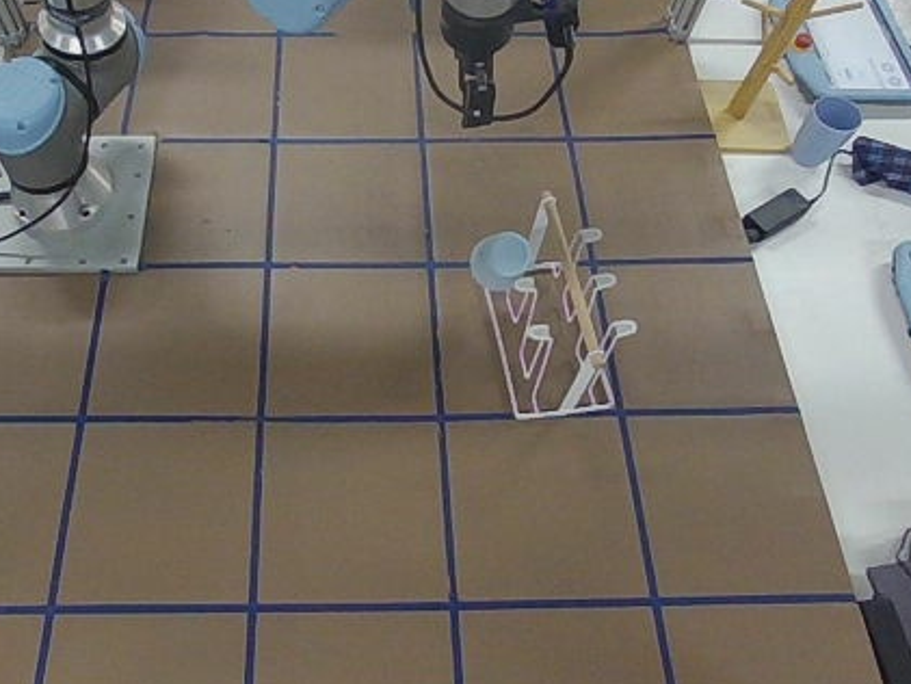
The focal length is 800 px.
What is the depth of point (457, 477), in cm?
102.1
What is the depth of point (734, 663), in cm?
91.0
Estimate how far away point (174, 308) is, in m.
1.147
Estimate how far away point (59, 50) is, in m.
1.063
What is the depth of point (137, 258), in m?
1.177
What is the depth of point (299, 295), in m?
1.155
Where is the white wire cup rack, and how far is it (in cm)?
(555, 349), 111.1 cm
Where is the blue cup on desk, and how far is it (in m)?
(829, 122), 1.295 m
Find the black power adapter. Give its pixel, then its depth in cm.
(786, 206), 129.5 cm
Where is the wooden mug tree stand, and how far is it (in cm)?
(754, 109), 140.0 cm
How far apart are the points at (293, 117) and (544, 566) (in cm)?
78.6
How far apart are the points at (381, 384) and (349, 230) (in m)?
0.256
